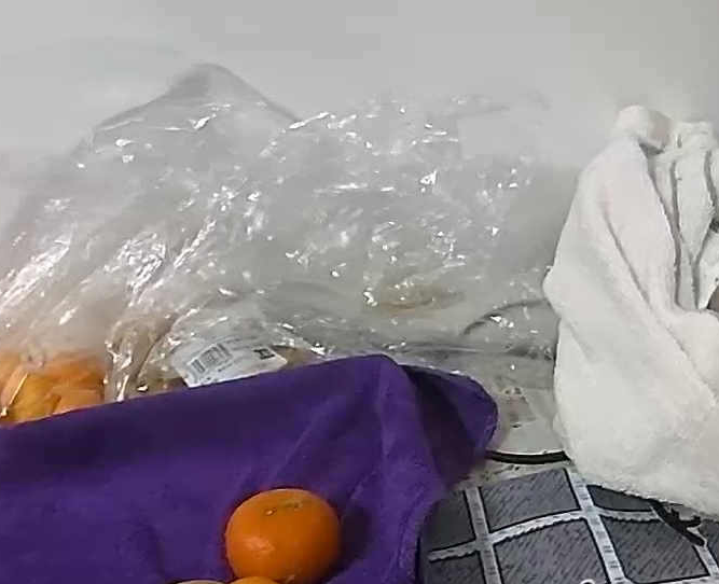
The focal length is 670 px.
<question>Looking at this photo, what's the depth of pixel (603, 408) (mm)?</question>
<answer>about 241 mm</answer>
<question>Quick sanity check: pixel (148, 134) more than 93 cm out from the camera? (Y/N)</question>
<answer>N</answer>
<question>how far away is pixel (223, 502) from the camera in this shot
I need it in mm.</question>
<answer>about 277 mm</answer>
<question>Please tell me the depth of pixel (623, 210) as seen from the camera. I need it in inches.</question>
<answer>about 11 in</answer>
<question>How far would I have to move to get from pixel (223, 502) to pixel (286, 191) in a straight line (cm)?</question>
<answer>about 19 cm</answer>
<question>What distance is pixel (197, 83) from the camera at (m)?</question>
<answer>about 0.40 m</answer>
